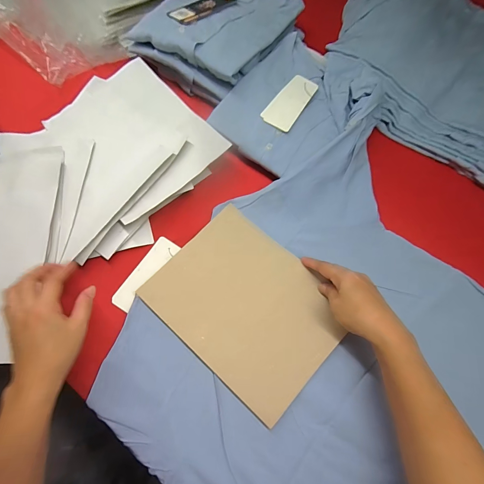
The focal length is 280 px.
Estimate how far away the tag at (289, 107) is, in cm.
47.0
